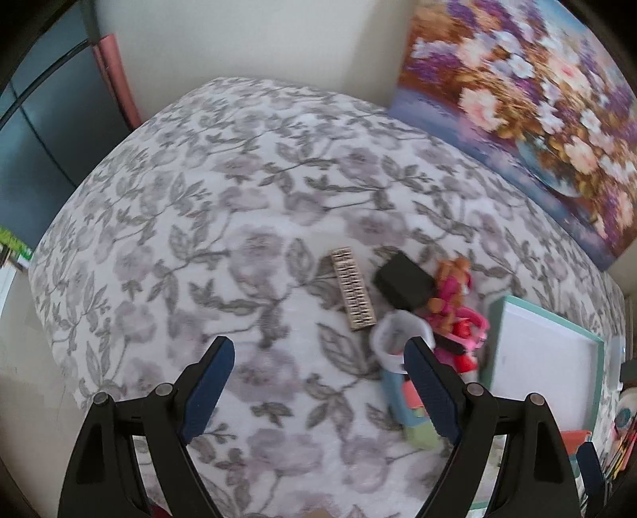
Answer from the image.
The photo places the point at (x=211, y=155) at a depth of 12.8 inches.
Between the point at (x=348, y=184) and the point at (x=335, y=326), the lens is nearest to the point at (x=335, y=326).
The point at (x=287, y=457) and the point at (x=430, y=248) differ in depth, and the closer of them is the point at (x=287, y=457).
The point at (x=418, y=313) appears at a camera distance of 8.1 inches.
Measured in 3D, the distance from the point at (x=479, y=330) to the point at (x=211, y=155) is 16.6 inches.
Looking through the camera, the point at (x=479, y=330) is about 7.6 inches away.
